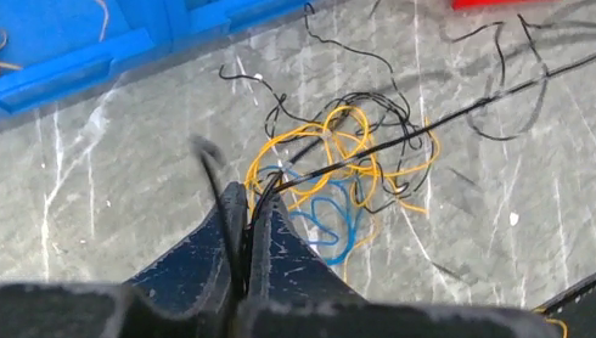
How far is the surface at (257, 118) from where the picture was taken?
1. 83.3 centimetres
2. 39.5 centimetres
2
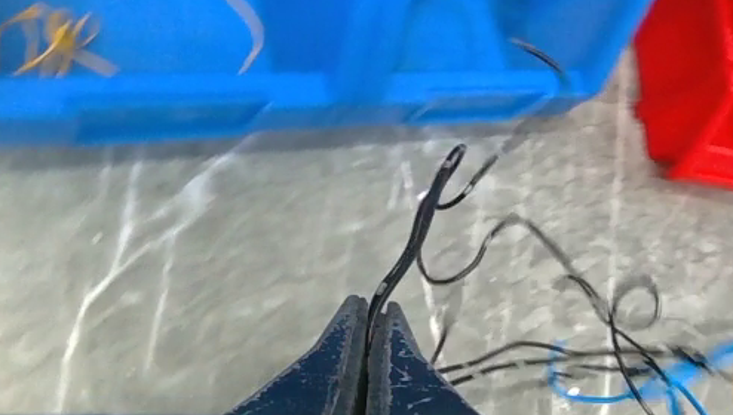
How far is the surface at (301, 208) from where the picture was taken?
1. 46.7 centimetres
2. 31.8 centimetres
2
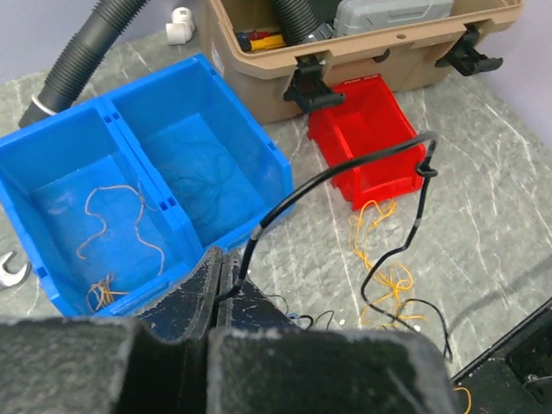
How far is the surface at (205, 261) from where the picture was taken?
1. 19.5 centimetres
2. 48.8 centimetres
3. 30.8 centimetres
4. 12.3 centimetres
4
